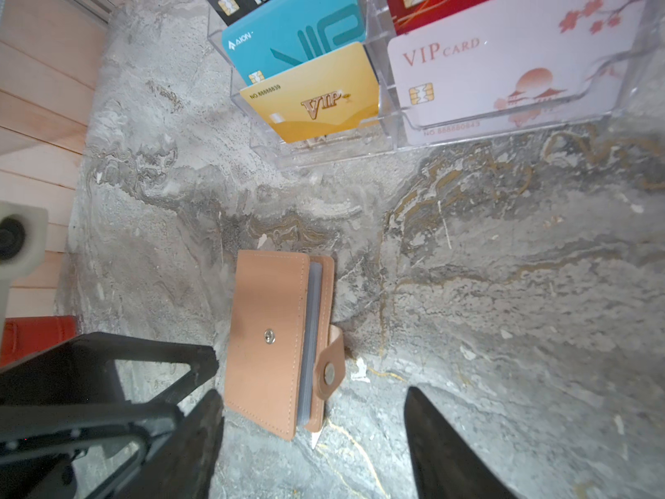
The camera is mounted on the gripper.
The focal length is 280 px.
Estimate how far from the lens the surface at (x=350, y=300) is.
7.1 inches
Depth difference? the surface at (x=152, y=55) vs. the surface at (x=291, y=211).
6.3 inches
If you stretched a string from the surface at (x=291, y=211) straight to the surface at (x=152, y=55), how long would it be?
14.1 inches
